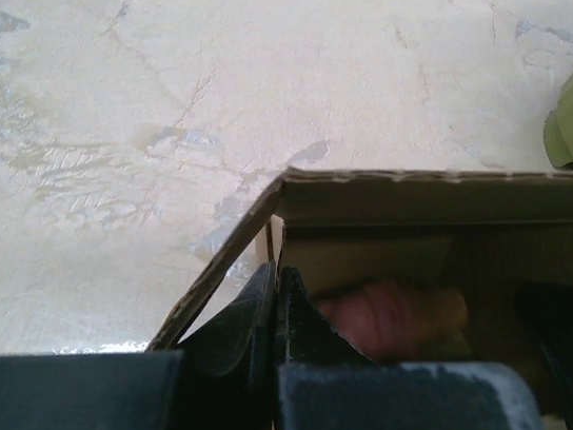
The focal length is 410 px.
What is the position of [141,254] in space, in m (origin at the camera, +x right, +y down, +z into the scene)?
(-0.083, 0.023, 0.239)

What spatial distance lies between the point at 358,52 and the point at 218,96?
0.119m

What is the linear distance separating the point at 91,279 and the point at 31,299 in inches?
1.22

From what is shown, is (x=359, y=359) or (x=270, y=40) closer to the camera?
(x=359, y=359)

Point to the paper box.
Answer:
(433,203)

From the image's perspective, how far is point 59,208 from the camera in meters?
0.246

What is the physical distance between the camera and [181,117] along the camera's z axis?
0.281 meters

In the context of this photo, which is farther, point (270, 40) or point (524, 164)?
point (270, 40)

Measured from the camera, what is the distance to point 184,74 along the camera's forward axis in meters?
0.297

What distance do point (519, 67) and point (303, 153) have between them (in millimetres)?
209

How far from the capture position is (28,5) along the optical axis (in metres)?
0.311

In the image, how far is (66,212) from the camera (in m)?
0.245

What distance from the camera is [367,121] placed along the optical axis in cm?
29.4

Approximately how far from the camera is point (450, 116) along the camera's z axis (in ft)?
0.996

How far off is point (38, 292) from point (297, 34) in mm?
254

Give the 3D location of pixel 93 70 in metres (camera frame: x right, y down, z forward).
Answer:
(-0.136, -0.102, 0.291)

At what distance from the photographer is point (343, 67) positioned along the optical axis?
31.4cm

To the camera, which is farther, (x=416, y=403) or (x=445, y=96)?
(x=445, y=96)
